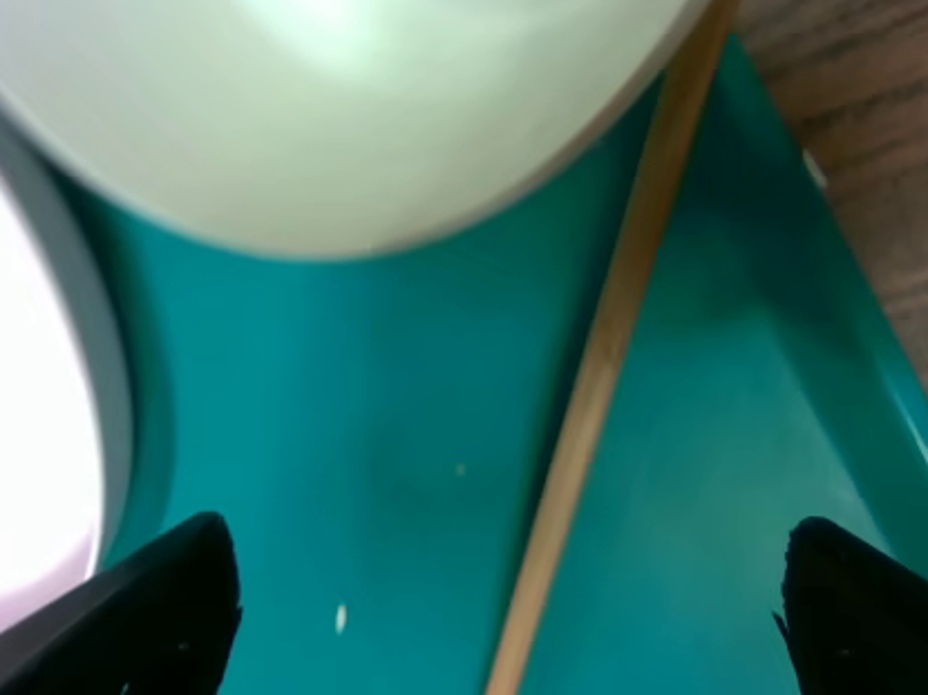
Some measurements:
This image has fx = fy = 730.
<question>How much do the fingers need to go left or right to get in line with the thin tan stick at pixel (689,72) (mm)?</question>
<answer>Right by 29 mm</answer>
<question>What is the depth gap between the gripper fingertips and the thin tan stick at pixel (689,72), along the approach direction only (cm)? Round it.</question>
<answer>5 cm</answer>
